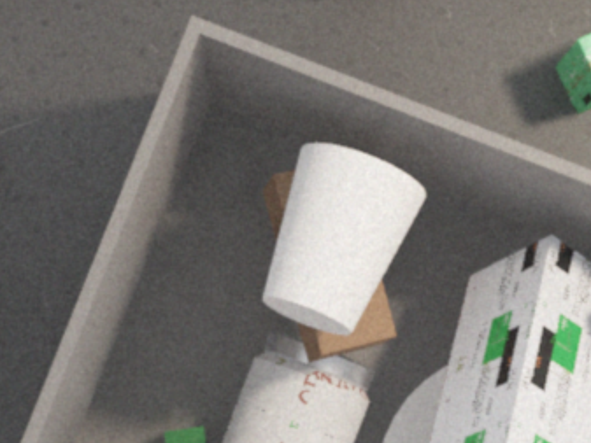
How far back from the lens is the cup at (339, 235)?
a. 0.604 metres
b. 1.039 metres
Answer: b
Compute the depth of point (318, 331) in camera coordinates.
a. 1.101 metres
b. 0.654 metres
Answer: a
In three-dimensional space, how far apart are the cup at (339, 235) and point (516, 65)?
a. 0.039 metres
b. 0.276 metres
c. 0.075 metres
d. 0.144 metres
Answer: b
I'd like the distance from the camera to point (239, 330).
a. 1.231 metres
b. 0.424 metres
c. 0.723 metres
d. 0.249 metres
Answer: a
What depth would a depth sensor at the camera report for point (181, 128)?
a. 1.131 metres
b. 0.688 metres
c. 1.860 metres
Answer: a
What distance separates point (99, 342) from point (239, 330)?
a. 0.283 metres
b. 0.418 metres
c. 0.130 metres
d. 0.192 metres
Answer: c
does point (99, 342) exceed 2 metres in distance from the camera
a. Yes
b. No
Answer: b
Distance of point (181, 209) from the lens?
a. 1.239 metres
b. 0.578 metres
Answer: a
